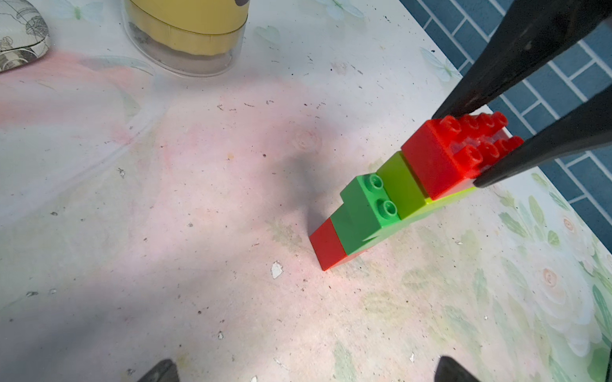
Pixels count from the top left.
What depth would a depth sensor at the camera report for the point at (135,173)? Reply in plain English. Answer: Its depth is about 0.202 metres.
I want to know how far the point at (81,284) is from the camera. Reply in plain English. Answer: Its depth is about 0.158 metres.
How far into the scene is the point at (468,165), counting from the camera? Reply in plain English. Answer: 0.107 metres.
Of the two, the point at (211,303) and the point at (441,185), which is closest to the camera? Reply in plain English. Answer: The point at (441,185) is the nearer one.
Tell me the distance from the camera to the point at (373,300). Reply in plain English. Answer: 0.228 metres, roughly.
